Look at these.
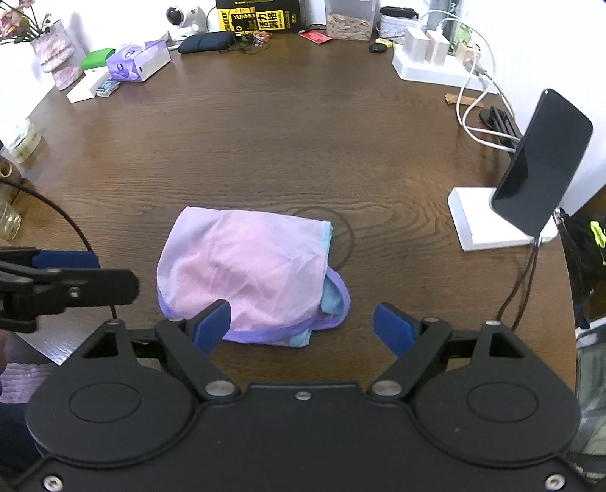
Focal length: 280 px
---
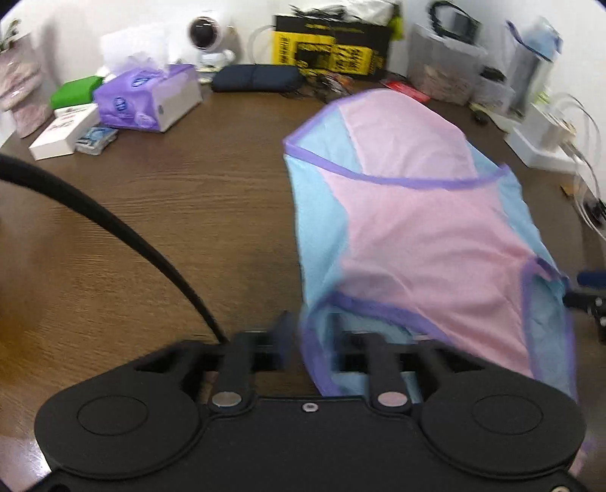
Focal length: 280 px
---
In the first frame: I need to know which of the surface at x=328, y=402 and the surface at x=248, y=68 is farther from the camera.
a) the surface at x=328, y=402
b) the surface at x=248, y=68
b
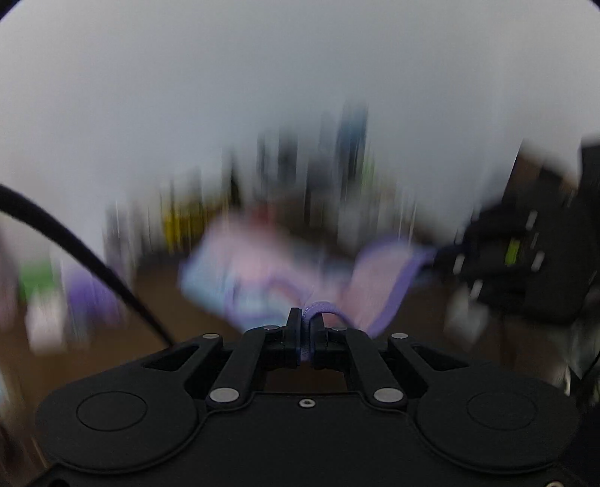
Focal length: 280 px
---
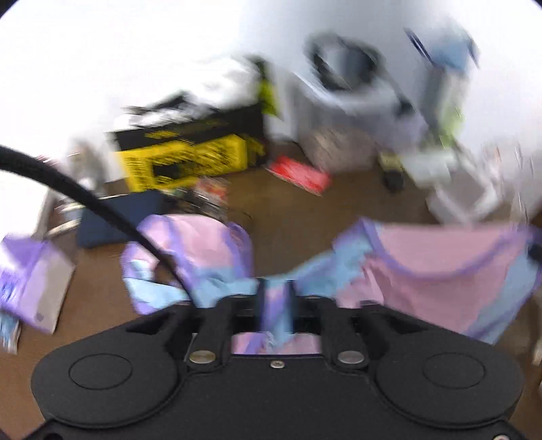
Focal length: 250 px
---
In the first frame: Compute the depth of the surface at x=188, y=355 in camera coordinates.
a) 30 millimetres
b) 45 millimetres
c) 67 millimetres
c
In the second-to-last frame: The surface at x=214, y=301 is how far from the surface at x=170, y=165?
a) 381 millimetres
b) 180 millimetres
a
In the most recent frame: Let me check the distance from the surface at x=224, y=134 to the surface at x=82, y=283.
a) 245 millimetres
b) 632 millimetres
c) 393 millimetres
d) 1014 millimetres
a
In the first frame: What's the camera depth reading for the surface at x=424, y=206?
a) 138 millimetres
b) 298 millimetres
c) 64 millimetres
b
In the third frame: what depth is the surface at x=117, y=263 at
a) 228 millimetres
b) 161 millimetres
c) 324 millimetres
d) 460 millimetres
d
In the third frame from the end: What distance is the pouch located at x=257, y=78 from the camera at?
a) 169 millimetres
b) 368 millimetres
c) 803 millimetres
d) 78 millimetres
b
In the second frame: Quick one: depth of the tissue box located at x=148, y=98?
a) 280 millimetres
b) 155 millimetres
a
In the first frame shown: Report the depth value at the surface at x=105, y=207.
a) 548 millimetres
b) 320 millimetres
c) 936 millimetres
b
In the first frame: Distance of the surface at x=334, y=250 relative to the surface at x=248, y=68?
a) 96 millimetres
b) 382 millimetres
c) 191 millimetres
b
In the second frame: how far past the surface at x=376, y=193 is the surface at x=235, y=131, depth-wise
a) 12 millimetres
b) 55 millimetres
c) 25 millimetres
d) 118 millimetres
b
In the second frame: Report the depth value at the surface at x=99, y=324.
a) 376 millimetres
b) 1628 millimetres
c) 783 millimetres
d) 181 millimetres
d
